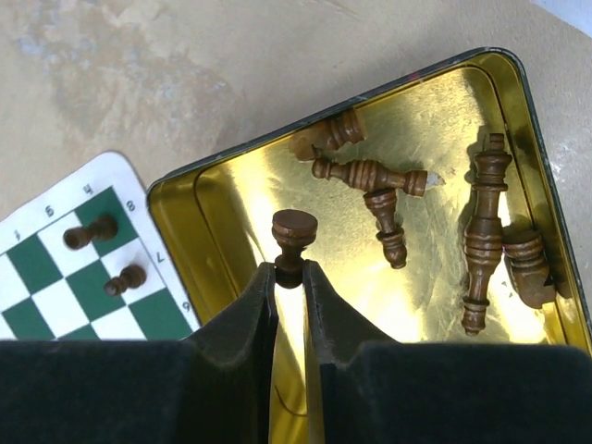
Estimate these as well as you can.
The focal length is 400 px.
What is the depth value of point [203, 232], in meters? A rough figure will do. 0.23
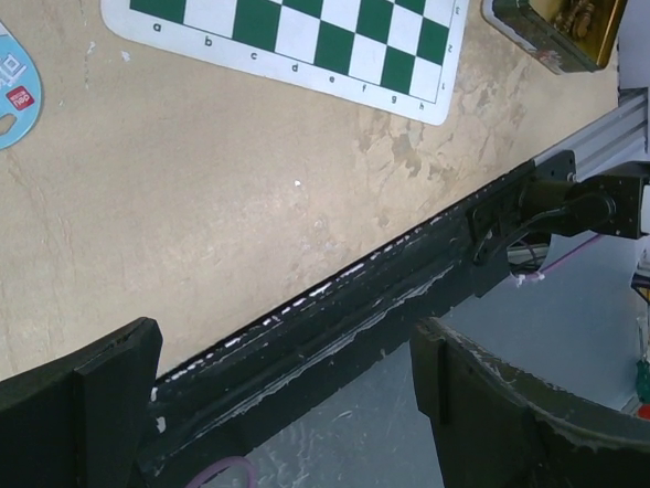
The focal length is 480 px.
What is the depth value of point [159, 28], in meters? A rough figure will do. 0.33
